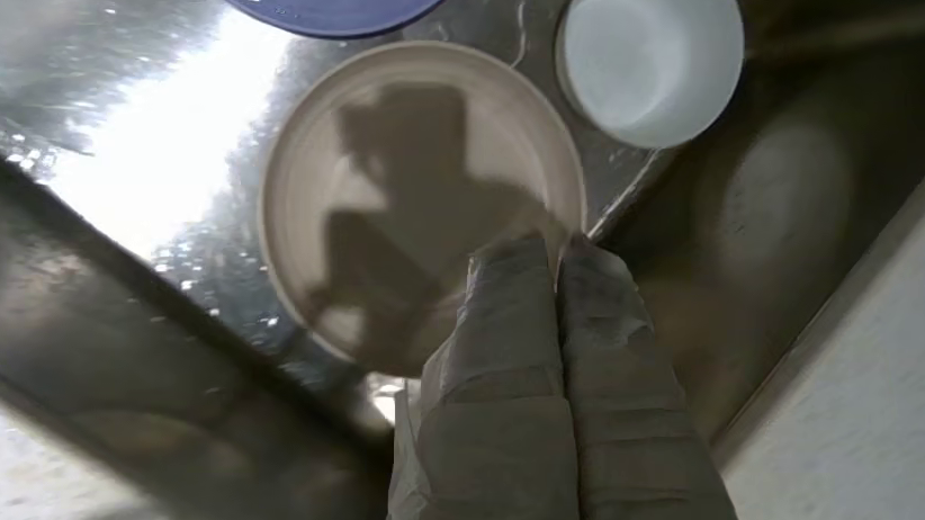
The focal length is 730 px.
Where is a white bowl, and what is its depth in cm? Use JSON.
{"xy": [652, 29], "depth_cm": 47.1}
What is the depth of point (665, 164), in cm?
49.2
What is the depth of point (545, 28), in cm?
45.8
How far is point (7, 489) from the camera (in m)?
0.212
